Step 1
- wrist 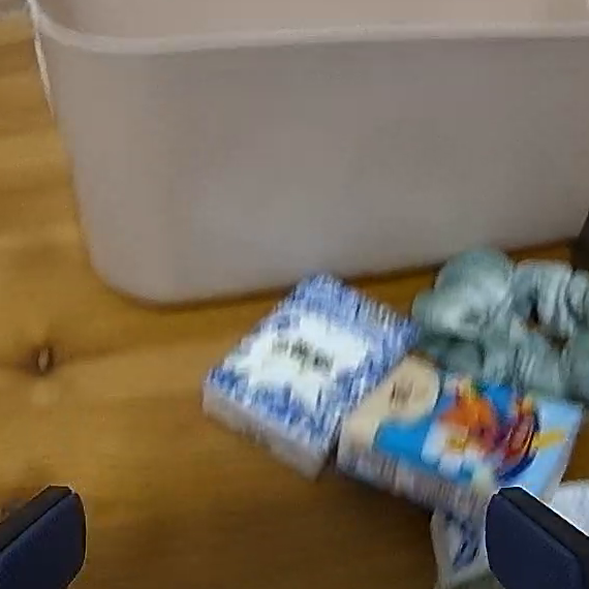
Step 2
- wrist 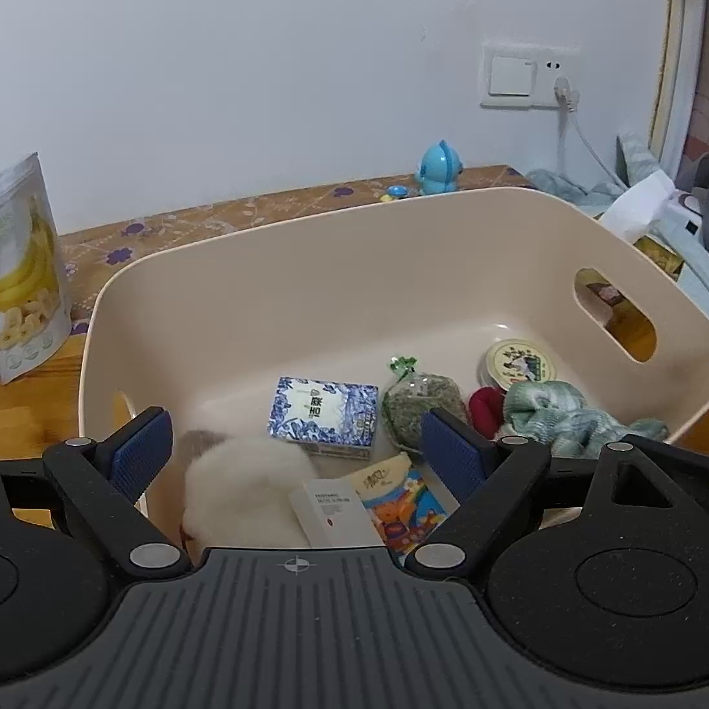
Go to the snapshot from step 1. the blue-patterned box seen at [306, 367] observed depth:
251 millimeters
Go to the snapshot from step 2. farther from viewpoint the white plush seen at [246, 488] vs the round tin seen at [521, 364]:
the round tin
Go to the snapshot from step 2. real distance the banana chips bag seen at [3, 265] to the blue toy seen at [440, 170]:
440 millimeters
